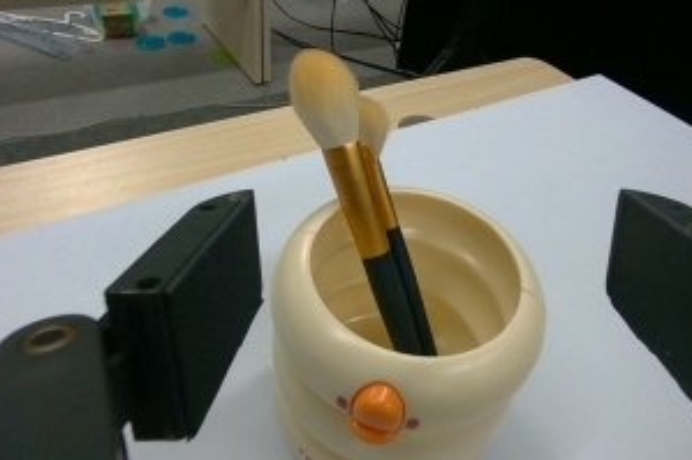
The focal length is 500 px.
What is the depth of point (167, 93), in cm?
157.5
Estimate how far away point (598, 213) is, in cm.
38.3
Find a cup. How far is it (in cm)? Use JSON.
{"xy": [376, 405], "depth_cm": 14.8}
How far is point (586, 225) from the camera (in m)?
0.371
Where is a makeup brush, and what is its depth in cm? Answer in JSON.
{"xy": [325, 95], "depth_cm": 17.7}
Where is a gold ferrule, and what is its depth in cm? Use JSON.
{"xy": [343, 156], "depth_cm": 18.3}
